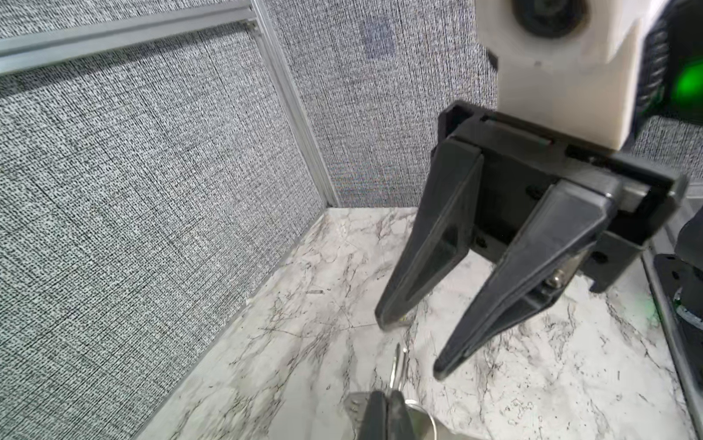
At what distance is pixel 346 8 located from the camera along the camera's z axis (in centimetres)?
62.6

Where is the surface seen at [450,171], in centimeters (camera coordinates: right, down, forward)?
(4.4, -1.9, 12.4)

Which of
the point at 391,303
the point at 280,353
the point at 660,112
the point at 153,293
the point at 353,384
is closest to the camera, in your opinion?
the point at 391,303

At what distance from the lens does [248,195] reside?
0.720 m

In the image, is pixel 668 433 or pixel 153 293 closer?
pixel 668 433

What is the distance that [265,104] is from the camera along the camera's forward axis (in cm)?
75.6

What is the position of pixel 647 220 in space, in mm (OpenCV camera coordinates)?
(117, 0, 102)

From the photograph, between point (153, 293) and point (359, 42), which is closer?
point (153, 293)

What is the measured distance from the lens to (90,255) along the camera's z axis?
1.613 ft

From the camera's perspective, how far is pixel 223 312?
2.150 ft

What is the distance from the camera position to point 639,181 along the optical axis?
10.1 centimetres

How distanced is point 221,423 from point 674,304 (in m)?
0.656

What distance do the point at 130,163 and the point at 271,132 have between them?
315mm

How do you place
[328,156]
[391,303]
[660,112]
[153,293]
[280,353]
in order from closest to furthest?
[391,303], [660,112], [280,353], [153,293], [328,156]

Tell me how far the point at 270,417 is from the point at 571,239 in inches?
18.46

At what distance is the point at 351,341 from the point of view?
48.1 centimetres

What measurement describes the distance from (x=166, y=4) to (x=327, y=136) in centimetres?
38.6

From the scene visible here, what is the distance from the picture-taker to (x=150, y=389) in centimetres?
54.0

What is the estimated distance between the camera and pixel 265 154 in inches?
29.92

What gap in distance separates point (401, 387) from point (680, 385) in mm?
323

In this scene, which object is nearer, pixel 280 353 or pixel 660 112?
pixel 660 112

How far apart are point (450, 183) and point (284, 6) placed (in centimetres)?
72.5

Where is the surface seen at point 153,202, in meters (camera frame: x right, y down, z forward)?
(-0.343, -0.025, 0.561)
